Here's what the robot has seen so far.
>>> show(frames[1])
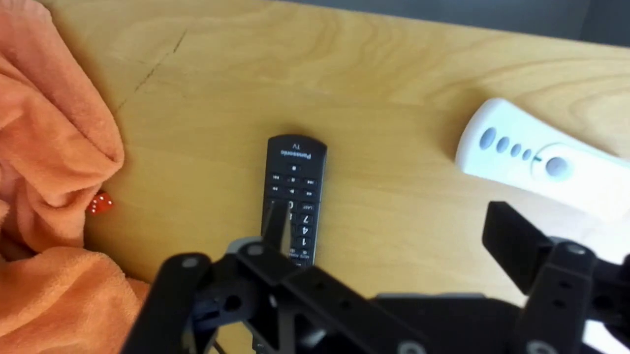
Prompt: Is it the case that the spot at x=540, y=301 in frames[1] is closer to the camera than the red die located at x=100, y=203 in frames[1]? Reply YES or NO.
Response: YES

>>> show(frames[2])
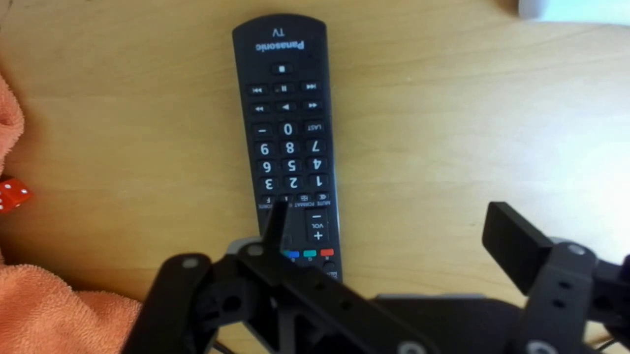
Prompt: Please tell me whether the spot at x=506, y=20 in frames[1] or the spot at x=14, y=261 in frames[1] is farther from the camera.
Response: The spot at x=506, y=20 in frames[1] is more distant.

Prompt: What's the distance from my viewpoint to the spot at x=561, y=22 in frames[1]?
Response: Roughly 766 millimeters.

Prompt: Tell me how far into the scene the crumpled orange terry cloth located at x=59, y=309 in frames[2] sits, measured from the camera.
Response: Its depth is about 223 millimeters.

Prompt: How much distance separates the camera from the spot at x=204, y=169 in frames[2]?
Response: Approximately 237 millimeters.

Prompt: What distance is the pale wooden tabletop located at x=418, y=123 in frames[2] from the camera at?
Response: Roughly 224 millimeters from the viewpoint.

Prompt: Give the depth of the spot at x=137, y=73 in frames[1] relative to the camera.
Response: 325 millimeters or so.

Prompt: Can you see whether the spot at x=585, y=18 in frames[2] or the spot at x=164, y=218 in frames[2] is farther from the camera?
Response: The more distant is the spot at x=164, y=218 in frames[2].

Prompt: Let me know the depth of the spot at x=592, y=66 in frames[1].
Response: Maybe 273 millimeters.

